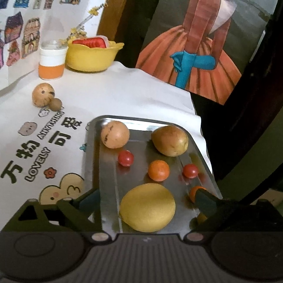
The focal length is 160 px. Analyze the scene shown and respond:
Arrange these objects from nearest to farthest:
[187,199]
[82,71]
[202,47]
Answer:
[187,199]
[82,71]
[202,47]

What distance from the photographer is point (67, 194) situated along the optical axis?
184 mm

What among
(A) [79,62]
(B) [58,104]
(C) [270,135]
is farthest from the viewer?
(C) [270,135]

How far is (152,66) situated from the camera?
832 mm

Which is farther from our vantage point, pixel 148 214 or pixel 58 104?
pixel 58 104

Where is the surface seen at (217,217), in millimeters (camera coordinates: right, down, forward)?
(39, 39, 70)

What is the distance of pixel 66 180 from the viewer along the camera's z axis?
7.81 inches

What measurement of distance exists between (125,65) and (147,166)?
75.3 centimetres

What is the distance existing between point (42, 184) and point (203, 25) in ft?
3.039

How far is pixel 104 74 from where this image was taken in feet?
1.649

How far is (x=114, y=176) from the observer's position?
22.9 cm

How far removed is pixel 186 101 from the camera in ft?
1.729

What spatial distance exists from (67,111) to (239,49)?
36.54 inches

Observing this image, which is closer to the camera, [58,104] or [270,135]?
[58,104]

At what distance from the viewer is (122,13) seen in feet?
1.613

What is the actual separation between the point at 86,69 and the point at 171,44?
517 millimetres

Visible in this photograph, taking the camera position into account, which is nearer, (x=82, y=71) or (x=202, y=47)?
(x=82, y=71)

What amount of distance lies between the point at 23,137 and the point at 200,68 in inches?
34.89

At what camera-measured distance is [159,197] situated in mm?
161

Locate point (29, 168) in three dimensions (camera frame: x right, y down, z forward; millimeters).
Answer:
(-162, 37, 190)

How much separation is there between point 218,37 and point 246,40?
18.2cm

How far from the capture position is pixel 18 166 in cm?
18.4

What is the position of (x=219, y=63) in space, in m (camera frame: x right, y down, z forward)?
(0.441, -0.454, 0.768)
